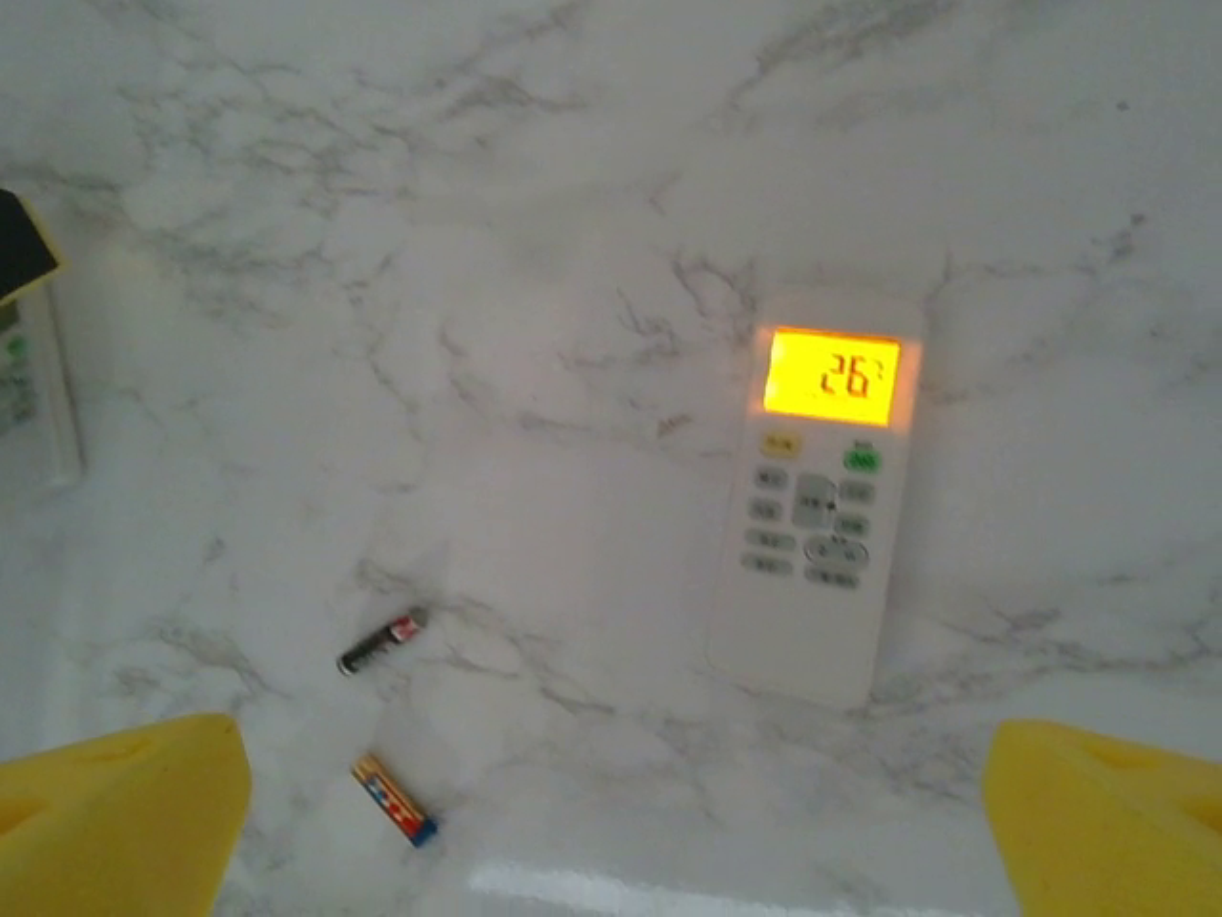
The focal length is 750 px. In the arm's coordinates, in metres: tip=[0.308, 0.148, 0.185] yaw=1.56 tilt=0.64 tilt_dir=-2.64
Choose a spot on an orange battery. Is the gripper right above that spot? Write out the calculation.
Orange battery: pixel (396, 799)
Going straight down, the gripper lands at: (795, 629)
Offset right in the image ≈ -0.154 m
Offset up in the image ≈ -0.071 m
Image right, in the arm's axes = (cos(yaw), sin(yaw)) = (cos(1.56), sin(1.56)) = (0.011, 1.000)
Image up, in the arm's axes = (-sin(yaw), cos(yaw)) = (-1.000, 0.011)
Move = offset right × image right + offset up × image up = -0.154 × (0.011, 1.000) + (-0.071) × (-1.000, 0.011) = (0.069, -0.155) m
Target = tip + move = (0.308, 0.148) + (0.069, -0.155) = (0.377, -0.007) m
Distance to move = √(0.069² + (-0.155)²) = 0.170 m
Lined up (within 0.02 m)? 0.170 ≥ 0.02, so no
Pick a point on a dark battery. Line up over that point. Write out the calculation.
Dark battery: pixel (382, 640)
Going straight down, the gripper lands at: (795, 629)
Offset right in the image ≈ -0.160 m
Offset up in the image ≈ -0.009 m
Image right, in the arm's axes = (cos(yaw), sin(yaw)) = (cos(1.56), sin(1.56)) = (0.011, 1.000)
Image up, in the arm's axes = (-sin(yaw), cos(yaw)) = (-1.000, 0.011)
Move = offset right × image right + offset up × image up = -0.160 × (0.011, 1.000) + (-0.009) × (-1.000, 0.011) = (0.007, -0.160) m
Target = tip + move = (0.308, 0.148) + (0.007, -0.160) = (0.315, -0.012) m
Distance to move = √(0.007² + (-0.160)²) = 0.160 m
Lined up before moving (within 0.02 m)? 0.160 ≥ 0.02, so no
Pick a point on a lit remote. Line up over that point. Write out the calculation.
Lit remote: pixel (810, 553)
Going straight down, the gripper lands at: (795, 629)
Offset right in the image ≈ 0.007 m
Offset up in the image ≈ 0.026 m
Image right, in the arm's axes = (cos(yaw), sin(yaw)) = (cos(1.56), sin(1.56)) = (0.011, 1.000)
Image up, in the arm's axes = (-sin(yaw), cos(yaw)) = (-1.000, 0.011)
Move = offset right × image right + offset up × image up = 0.007 × (0.011, 1.000) + 0.026 × (-1.000, 0.011) = (-0.026, 0.007) m
Target = tip + move = (0.308, 0.148) + (-0.026, 0.007) = (0.282, 0.155) m
Distance to move = √((-0.026)² + 0.007²) = 0.027 m
Lined up before moving (within 0.02 m)? 0.027 ≥ 0.02, so no
